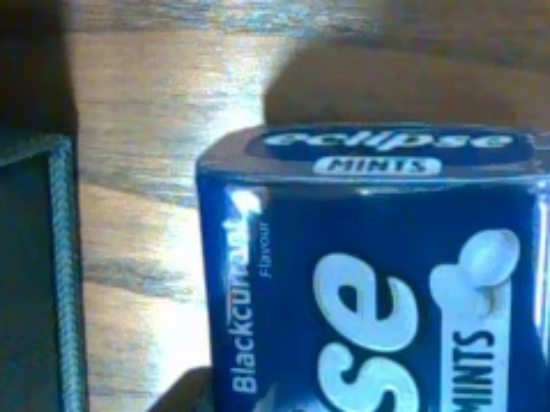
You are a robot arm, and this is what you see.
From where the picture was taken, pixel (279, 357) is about 82 mm away.
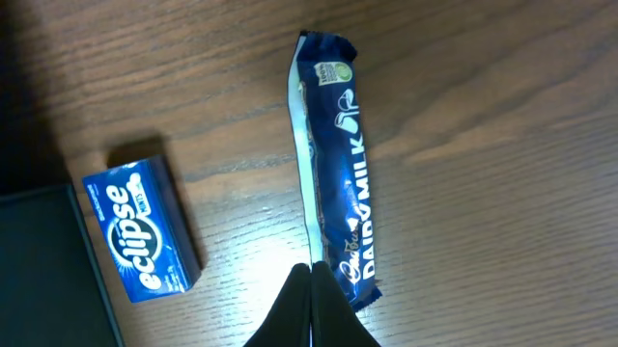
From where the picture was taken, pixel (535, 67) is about 161 mm away.
